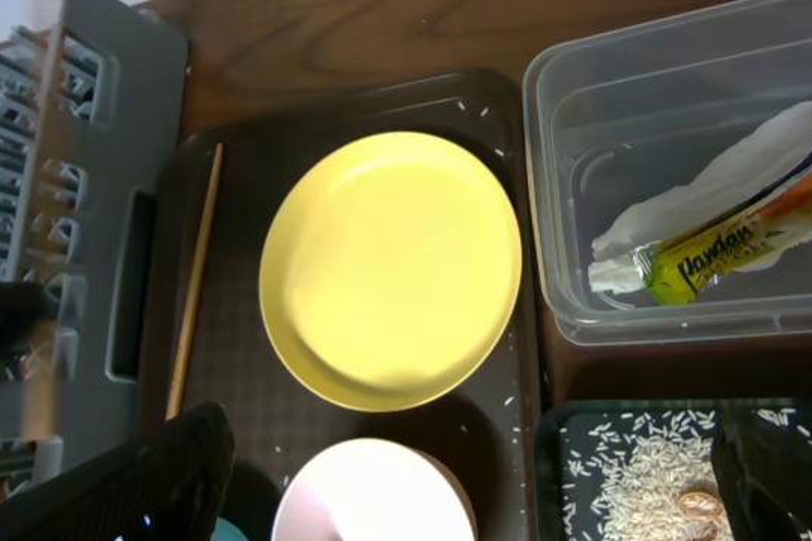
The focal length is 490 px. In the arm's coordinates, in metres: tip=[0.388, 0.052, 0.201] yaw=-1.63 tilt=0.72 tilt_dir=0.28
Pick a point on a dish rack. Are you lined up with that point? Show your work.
Dish rack: pixel (87, 77)
Where the gripper would land if it went straight down: (567, 409)
Gap right in the picture ≈ -0.334 m
Gap up in the picture ≈ 0.237 m
Picture right, in the arm's axes = (cos(yaw), sin(yaw)) = (cos(-1.63), sin(-1.63)) = (-0.059, -0.998)
Picture up, in the arm's axes = (-sin(yaw), cos(yaw)) = (0.998, -0.059)
Move = gap right × picture right + gap up × picture up = -0.334 × (-0.059, -0.998) + 0.237 × (0.998, -0.059) = (0.256, 0.319) m
New position = tip + move = (0.388, 0.052) + (0.256, 0.319) = (0.644, 0.371) m
Length of the move = √(0.256² + 0.319²) = 0.409 m
Lined up (within 0.02 m)? 0.409 ≥ 0.02, so no
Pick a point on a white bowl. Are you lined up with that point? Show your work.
White bowl: pixel (372, 493)
Where the gripper would land if it went straight down: (567, 409)
Gap right in the picture ≈ -0.122 m
Gap up in the picture ≈ -0.052 m
Picture right, in the arm's axes = (cos(yaw), sin(yaw)) = (cos(-1.63), sin(-1.63)) = (-0.059, -0.998)
Picture up, in the arm's axes = (-sin(yaw), cos(yaw)) = (0.998, -0.059)
Move = gap right × picture right + gap up × picture up = -0.122 × (-0.059, -0.998) + (-0.052) × (0.998, -0.059) = (-0.045, 0.125) m
New position = tip + move = (0.388, 0.052) + (-0.045, 0.125) = (0.343, 0.177) m
Length of the move = √((-0.045)² + 0.125²) = 0.133 m
Lined up (within 0.02 m)? 0.133 ≥ 0.02, so no
